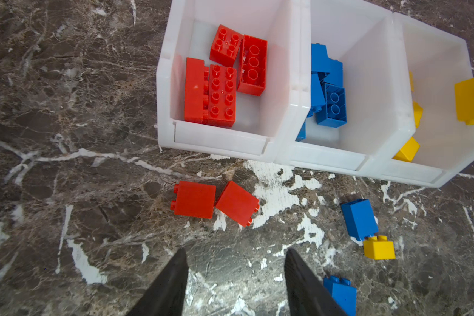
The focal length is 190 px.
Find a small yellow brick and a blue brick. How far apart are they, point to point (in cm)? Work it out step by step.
Small yellow brick: pixel (378, 247), depth ~ 22.8 cm
Blue brick: pixel (361, 226), depth ~ 22.8 cm
Difference in the image plane ~ 3.1 cm
Depth difference = 22.8 - 22.8 = 0.0 cm
Total distance = sqrt(difference in the image plane**2 + depth difference**2) = sqrt(3.1**2 + 0.0**2) = 3.1 cm
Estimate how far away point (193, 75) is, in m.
0.20
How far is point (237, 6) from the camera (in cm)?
22.2
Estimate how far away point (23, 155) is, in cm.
17.7
